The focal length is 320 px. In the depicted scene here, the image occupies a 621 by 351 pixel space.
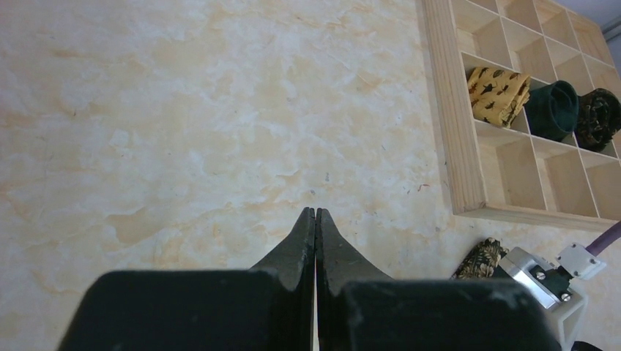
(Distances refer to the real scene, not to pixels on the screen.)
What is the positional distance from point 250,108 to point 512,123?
0.377 m

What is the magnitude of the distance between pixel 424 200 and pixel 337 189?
0.120 m

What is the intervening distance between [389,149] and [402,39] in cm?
19.3

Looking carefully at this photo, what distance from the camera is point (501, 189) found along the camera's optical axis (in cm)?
44.7

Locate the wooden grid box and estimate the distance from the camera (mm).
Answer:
(450, 131), 423 mm

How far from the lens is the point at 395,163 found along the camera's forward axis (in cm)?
38.9

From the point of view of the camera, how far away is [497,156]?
0.466 metres

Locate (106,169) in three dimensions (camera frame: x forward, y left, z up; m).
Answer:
(0.264, 0.176, 0.005)

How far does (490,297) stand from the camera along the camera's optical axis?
0.111 ft

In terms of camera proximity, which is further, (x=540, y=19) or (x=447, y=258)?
(x=540, y=19)

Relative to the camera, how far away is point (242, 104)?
33.3 centimetres

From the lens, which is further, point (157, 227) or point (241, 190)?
point (241, 190)

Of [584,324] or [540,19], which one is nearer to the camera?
[584,324]

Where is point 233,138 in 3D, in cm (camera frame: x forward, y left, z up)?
(31.7, 8.3, 3.7)

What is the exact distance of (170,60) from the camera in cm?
31.6

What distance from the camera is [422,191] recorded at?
393mm

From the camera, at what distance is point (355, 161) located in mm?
367

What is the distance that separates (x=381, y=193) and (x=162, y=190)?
0.757 ft
